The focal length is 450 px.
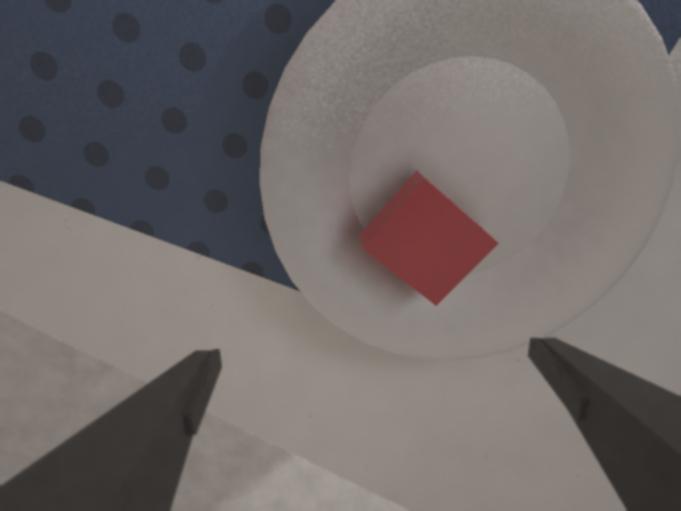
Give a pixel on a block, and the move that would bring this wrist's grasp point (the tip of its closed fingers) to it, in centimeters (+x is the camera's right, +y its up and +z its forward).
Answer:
[426,240], offset (2.9, 3.2, 8.0)

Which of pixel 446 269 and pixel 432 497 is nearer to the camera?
pixel 446 269

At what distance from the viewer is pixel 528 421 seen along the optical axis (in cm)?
27.4

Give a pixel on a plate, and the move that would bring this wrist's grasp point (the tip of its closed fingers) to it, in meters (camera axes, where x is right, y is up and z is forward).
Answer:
[494,137], offset (0.061, 0.079, 0.087)

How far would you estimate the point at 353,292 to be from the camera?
0.223 metres

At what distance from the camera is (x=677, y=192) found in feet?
0.737

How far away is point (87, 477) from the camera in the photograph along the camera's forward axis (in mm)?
70

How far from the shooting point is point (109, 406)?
1.197 meters

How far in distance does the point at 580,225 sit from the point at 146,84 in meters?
0.210

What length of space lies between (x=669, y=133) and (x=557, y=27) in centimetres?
6.7

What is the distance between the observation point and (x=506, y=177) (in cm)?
21.5

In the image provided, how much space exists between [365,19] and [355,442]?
0.228 metres

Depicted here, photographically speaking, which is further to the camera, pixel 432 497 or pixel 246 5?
pixel 432 497

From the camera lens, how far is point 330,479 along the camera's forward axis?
131.7 centimetres

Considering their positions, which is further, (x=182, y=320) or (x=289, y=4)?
(x=182, y=320)

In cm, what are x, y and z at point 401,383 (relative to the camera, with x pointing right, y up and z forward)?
(3.5, -7.4, 26.1)

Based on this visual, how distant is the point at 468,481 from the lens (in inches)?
11.44

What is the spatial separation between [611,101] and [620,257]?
72mm

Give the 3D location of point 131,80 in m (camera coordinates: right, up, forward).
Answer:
(-0.091, 0.076, 0.198)
